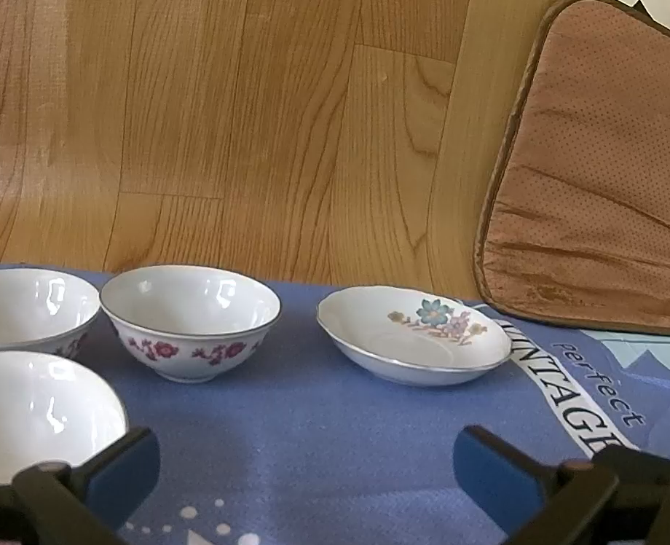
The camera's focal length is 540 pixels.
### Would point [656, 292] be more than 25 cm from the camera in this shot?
yes

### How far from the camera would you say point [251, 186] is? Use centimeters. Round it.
43 cm

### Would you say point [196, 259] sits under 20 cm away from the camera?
no

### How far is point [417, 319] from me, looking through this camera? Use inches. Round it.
14 in

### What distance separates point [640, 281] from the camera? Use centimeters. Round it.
49 cm

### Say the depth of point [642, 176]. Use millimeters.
466 mm

